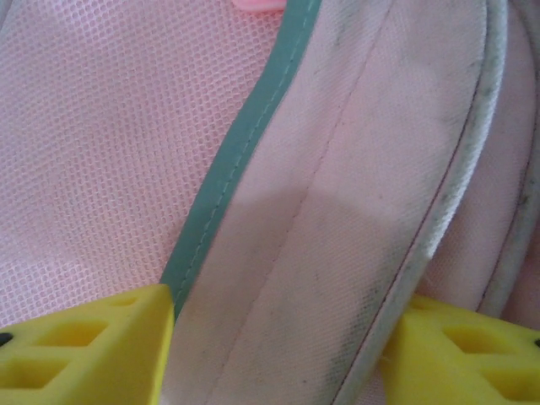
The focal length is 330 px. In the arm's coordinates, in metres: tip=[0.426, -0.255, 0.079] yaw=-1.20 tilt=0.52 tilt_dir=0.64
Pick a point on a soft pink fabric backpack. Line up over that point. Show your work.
Soft pink fabric backpack: pixel (334, 152)
Going straight down, the gripper lands at: (272, 303)
Error right in the image ~ 0.017 m
Error up in the image ~ 0.043 m
Image right, in the arm's axes = (cos(yaw), sin(yaw)) = (cos(-1.20), sin(-1.20)) = (0.362, -0.932)
Image up, in the arm's axes = (-sin(yaw), cos(yaw)) = (0.932, 0.362)
Move = error right * image right + error up * image up = 0.017 * (0.362, -0.932) + 0.043 * (0.932, 0.362) = (0.046, 0.000) m
Target = tip + move = (0.426, -0.255) + (0.046, 0.000) = (0.472, -0.255) m
Length of the move = sqrt(0.046**2 + 0.000**2) = 0.046 m
Lined up already (within 0.02 m)? 0.046 >= 0.02, so no
